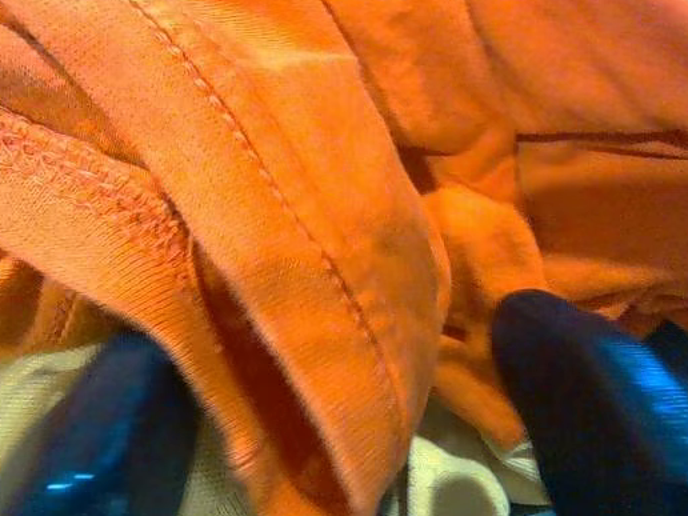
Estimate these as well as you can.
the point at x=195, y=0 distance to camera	3 in
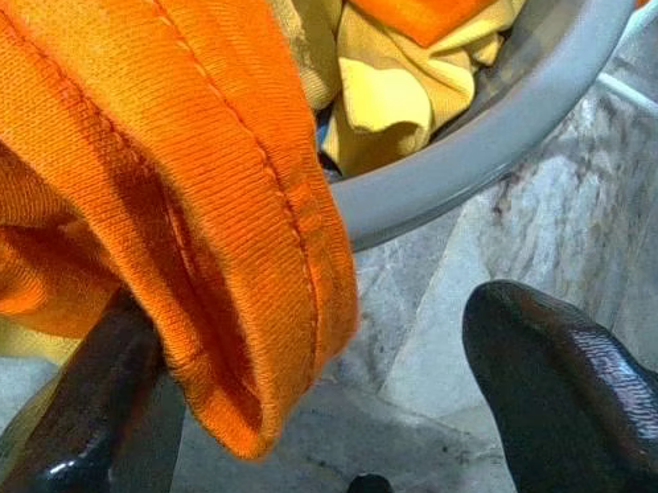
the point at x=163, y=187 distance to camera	3 in
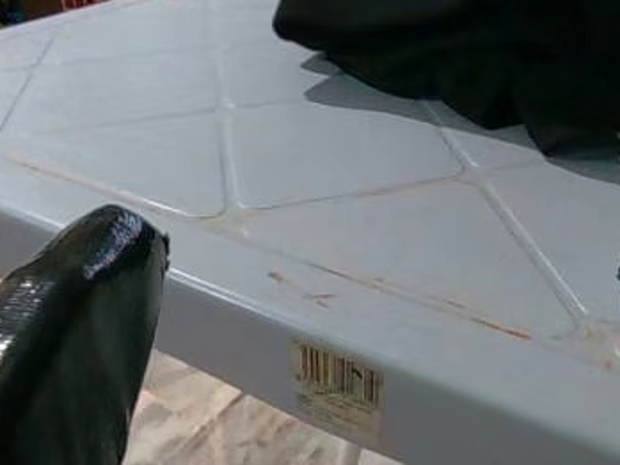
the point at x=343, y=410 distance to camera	9 in
